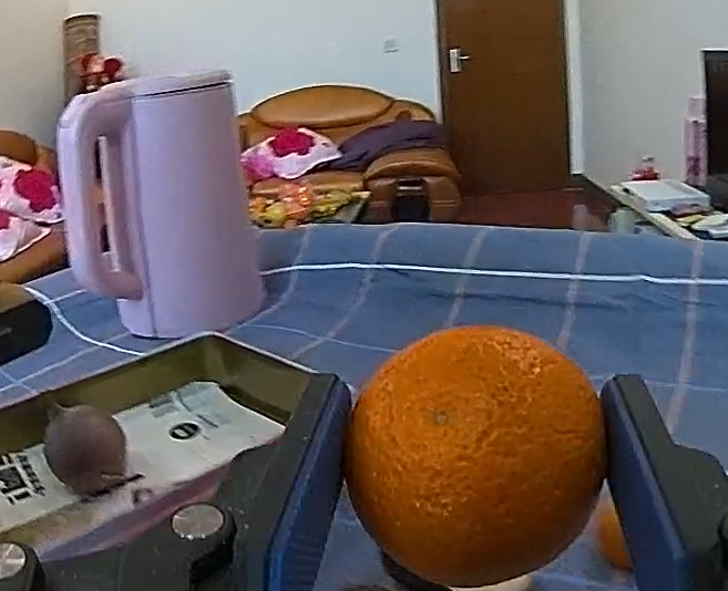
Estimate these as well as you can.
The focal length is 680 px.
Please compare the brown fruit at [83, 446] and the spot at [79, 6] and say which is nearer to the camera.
Between the brown fruit at [83, 446] and the spot at [79, 6], the one that comes first in depth is the brown fruit at [83, 446].
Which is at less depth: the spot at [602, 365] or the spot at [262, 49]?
Out of the spot at [602, 365] and the spot at [262, 49], closest to the camera is the spot at [602, 365].
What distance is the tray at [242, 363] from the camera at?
By my estimate, the tray at [242, 363] is 0.43 metres from the camera.
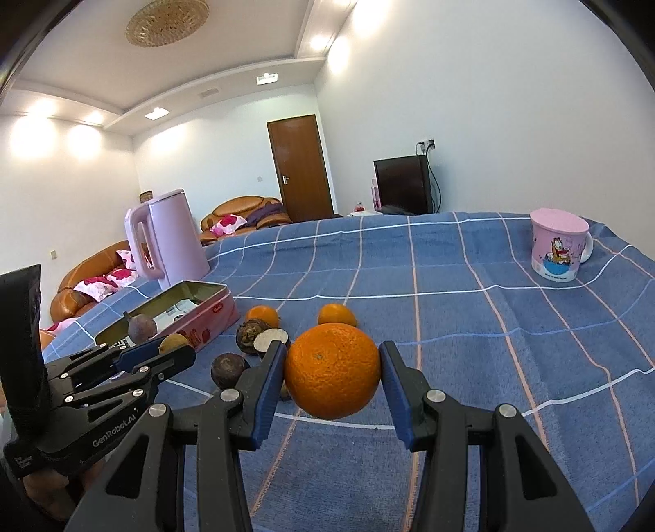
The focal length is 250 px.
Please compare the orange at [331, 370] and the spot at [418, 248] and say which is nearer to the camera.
Between the orange at [331, 370] and the spot at [418, 248], the one that comes first in depth is the orange at [331, 370].
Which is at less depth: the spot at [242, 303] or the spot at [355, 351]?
Out of the spot at [242, 303] and the spot at [355, 351], closest to the camera is the spot at [355, 351].
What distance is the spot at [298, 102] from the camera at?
By my estimate, the spot at [298, 102] is 3.67 metres from the camera.
